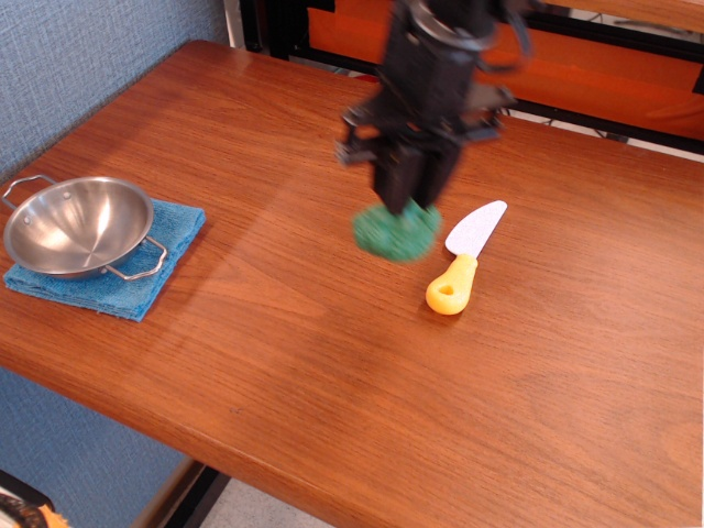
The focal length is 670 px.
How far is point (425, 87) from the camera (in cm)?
32.4
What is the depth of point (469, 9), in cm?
29.3
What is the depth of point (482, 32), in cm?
30.7
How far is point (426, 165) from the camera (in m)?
0.383
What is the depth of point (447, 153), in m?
0.362
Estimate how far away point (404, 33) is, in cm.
32.9
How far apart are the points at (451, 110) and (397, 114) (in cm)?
2.9
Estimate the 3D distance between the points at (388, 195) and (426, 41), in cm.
9.1
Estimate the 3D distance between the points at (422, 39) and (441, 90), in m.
0.026
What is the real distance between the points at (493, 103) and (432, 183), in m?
0.055
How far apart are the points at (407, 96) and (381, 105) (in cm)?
1.5
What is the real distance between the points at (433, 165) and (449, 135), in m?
0.022
